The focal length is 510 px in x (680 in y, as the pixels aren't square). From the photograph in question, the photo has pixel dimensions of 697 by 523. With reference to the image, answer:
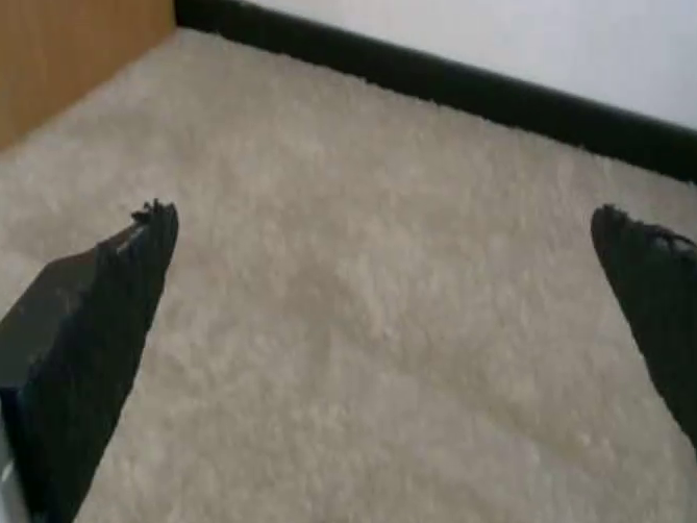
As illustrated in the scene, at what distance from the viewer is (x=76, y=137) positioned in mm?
571

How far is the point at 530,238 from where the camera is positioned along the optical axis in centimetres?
52.2

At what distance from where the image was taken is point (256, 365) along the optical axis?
39.9 centimetres

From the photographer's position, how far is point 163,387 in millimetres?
379

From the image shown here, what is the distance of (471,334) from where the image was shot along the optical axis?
0.43 meters

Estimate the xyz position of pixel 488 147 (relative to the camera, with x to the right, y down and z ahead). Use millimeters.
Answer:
(173, -107, 625)

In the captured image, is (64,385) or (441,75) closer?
(64,385)

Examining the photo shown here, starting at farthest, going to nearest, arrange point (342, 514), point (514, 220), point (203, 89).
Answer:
point (203, 89)
point (514, 220)
point (342, 514)

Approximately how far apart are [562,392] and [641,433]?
0.06 meters

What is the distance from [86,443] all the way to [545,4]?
61.7 centimetres

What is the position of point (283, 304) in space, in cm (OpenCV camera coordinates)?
(-5.6, 2.7, 43.9)

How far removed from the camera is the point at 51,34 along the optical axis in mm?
567

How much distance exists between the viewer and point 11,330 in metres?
0.08

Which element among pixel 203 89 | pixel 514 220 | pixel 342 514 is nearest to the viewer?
pixel 342 514

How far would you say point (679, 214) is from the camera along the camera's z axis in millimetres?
571

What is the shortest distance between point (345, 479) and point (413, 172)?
1.009 ft

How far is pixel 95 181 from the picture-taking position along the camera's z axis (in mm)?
523

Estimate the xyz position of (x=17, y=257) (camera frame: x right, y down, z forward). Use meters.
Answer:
(-0.296, -0.003, 0.448)

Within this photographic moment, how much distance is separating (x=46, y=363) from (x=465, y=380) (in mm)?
362

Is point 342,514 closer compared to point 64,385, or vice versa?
point 64,385

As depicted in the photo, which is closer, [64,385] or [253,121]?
[64,385]

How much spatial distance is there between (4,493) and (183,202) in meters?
0.47

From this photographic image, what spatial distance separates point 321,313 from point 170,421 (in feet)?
0.45
